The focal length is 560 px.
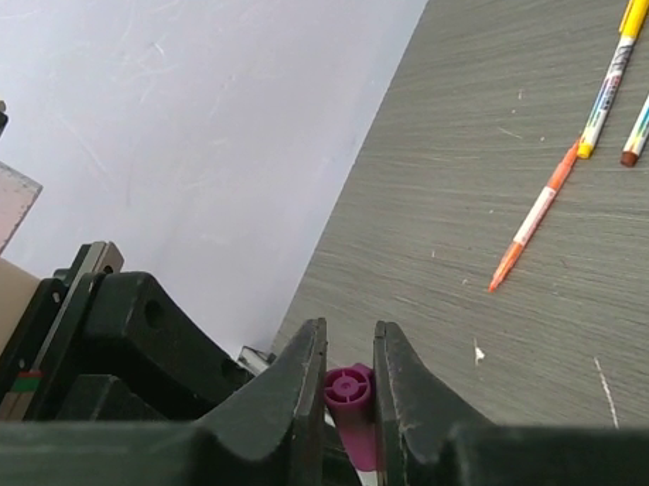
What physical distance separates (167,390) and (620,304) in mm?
286

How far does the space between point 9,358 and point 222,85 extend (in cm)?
61.0

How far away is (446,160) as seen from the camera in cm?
52.5

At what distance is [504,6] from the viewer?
0.547 meters

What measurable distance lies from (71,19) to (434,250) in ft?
1.498

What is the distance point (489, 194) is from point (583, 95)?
0.338 ft

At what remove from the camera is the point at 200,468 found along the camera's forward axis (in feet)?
0.128

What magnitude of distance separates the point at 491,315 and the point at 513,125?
0.561 feet

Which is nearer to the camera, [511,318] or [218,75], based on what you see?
[511,318]

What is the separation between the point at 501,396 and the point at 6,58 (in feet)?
1.882

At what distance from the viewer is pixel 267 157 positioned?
738 mm

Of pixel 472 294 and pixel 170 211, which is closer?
pixel 472 294

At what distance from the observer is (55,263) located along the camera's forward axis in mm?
627

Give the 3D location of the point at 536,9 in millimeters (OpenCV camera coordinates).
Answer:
(195, -215, 505)

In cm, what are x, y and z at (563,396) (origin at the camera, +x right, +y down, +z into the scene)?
(15.0, 9.6, 33.6)

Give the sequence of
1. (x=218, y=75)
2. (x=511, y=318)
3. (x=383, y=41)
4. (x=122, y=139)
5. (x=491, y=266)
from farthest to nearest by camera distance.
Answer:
(x=383, y=41) > (x=218, y=75) > (x=122, y=139) > (x=491, y=266) > (x=511, y=318)

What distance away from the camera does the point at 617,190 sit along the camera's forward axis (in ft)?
1.191

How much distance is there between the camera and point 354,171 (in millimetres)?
657

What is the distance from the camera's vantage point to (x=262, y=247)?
0.748 m

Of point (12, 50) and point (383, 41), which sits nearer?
point (12, 50)

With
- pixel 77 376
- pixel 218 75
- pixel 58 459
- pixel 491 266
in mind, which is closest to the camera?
pixel 58 459

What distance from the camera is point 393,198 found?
569 millimetres

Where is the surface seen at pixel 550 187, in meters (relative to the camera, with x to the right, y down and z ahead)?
(0.168, -0.042, 0.405)
